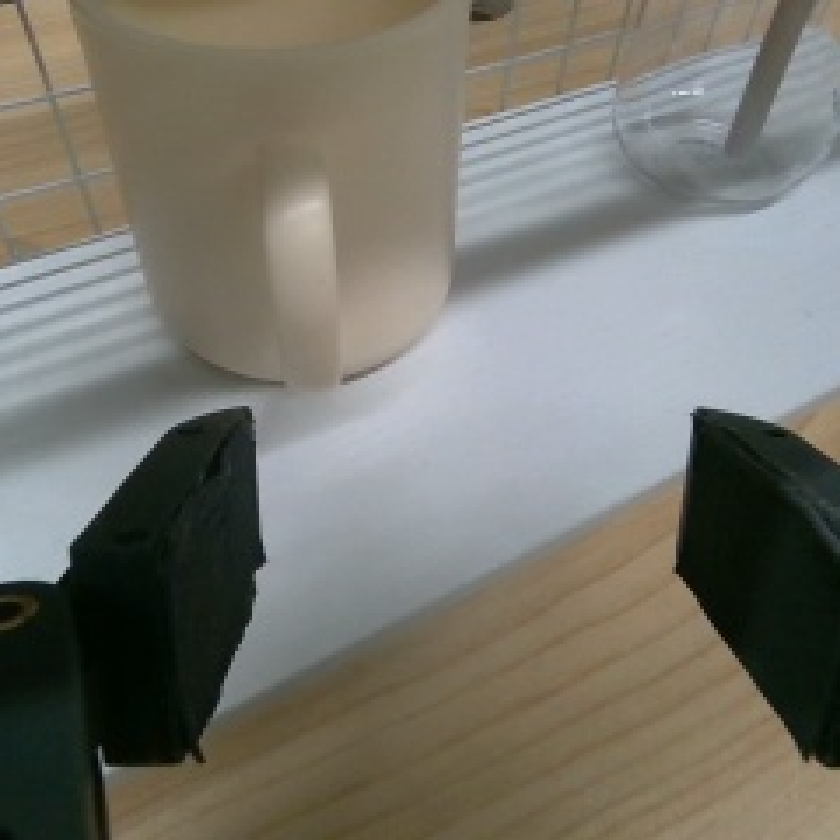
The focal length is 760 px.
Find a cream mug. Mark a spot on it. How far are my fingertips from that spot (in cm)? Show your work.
Where the fingertips would meet: at (464, 463), depth ≈ 11.2 cm
Cream mug: at (278, 103), depth ≈ 13.5 cm
Forward = object depth - fingertip depth = 13.5 - 11.2 = 2.3 cm
Right of the fingertips ≈ -3.1 cm
Down from the fingertips ≈ -6.3 cm
Straight-line distance = √(forward² + right² + down²) = √(2.3² + (-3.1)² + (-6.3)²) = 7.4 cm
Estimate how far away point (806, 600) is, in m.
0.07
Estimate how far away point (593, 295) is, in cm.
22.2
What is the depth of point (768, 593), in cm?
8.1
